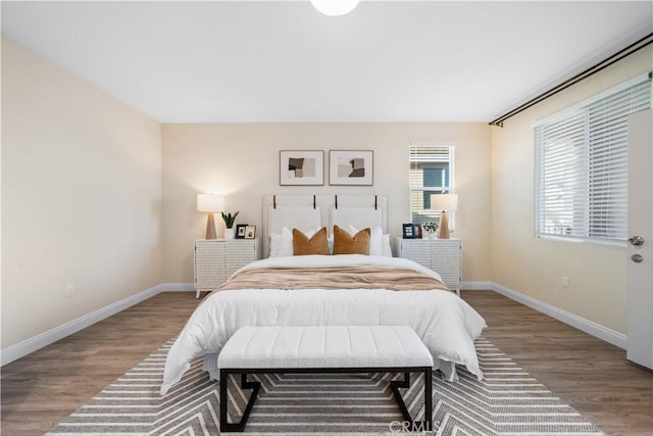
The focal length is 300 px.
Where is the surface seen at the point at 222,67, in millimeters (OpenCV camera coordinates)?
(-998, -1445, 2854)

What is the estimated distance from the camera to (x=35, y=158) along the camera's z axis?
259 cm

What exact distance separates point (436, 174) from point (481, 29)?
2.53m

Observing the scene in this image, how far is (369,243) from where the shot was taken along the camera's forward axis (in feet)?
12.6

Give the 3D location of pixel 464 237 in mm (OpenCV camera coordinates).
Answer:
(2127, 298, 4555)

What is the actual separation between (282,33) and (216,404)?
2665 mm

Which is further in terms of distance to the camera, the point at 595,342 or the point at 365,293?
the point at 595,342

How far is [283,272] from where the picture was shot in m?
2.78

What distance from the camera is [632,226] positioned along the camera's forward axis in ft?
7.58

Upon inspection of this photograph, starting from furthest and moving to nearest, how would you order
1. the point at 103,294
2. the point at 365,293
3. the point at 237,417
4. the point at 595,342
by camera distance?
the point at 103,294, the point at 595,342, the point at 365,293, the point at 237,417

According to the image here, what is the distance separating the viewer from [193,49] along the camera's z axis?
2541 millimetres

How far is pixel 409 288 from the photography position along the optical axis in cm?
228

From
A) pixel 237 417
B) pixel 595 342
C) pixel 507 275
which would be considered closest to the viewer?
pixel 237 417

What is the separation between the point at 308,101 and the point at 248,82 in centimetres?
81

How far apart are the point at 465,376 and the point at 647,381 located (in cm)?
124

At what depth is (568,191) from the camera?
3.23m

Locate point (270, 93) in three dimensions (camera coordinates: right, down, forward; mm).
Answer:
(-646, -1447, 3441)

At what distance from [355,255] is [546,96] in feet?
9.32

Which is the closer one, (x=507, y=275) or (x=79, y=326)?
(x=79, y=326)

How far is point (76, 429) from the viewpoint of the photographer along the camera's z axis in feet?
5.29

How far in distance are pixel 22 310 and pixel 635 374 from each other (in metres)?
4.79

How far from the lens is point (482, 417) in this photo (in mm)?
1708

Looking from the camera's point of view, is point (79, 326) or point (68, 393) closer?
point (68, 393)
